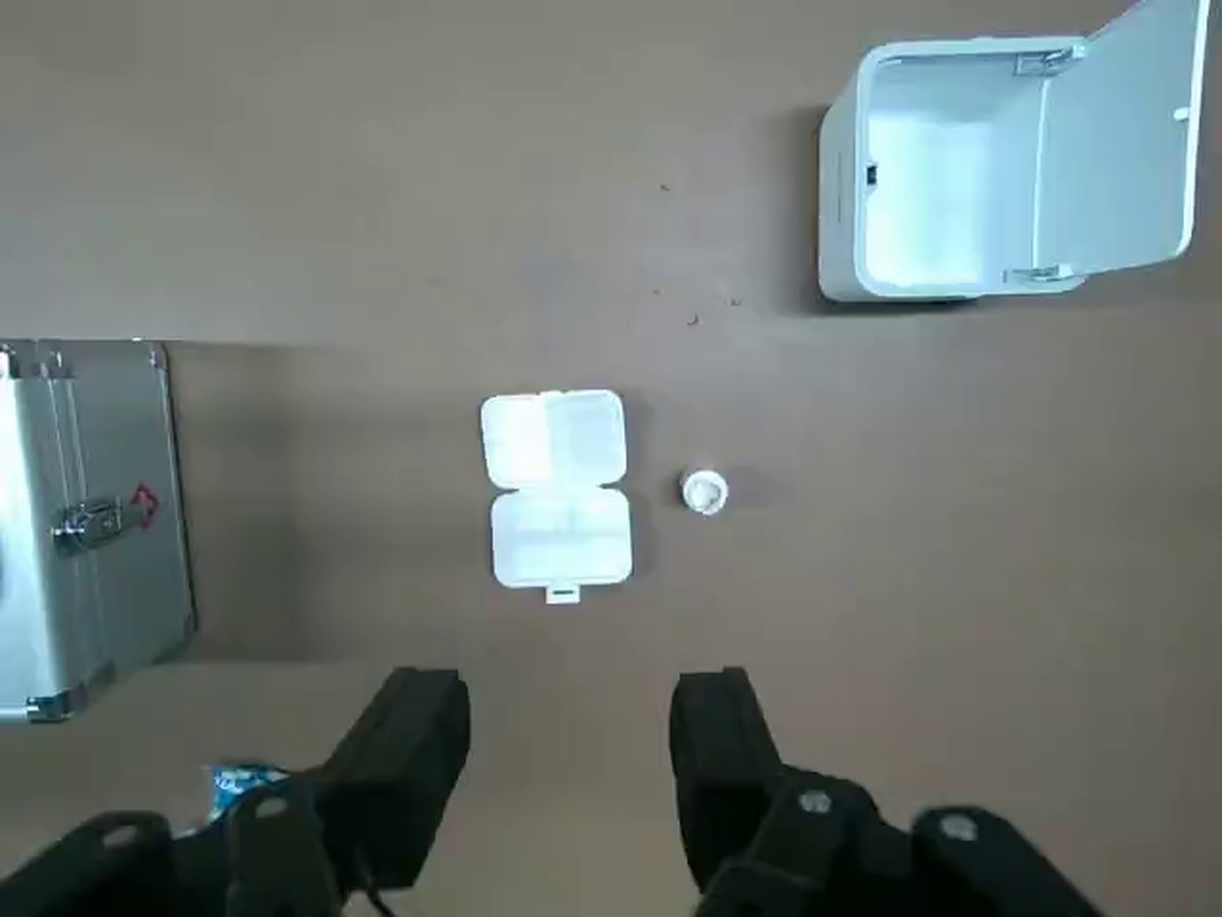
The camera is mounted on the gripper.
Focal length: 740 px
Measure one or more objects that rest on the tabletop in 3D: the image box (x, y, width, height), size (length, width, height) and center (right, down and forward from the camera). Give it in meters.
1. small white plastic case: [481, 390, 151, 214], [0.161, 0.108, 0.025], [-0.041, 0.028, 0.589] m

